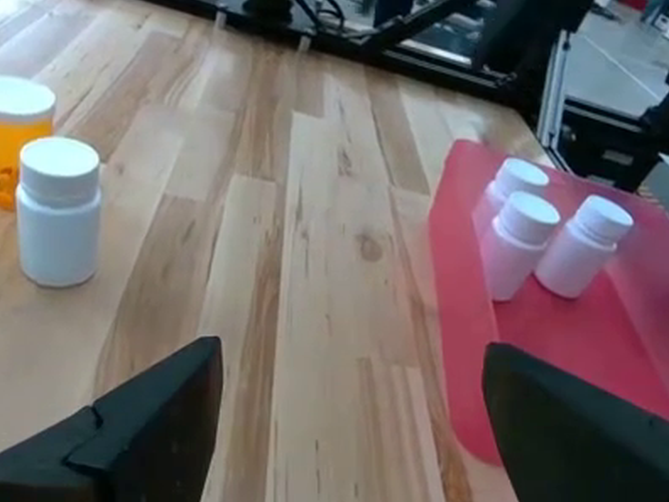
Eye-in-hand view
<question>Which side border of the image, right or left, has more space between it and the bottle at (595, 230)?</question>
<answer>left</answer>
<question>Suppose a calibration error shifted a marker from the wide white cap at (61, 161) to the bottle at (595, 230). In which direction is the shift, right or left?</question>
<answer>right</answer>
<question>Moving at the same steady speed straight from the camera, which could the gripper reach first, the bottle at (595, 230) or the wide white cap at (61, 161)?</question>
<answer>the wide white cap</answer>
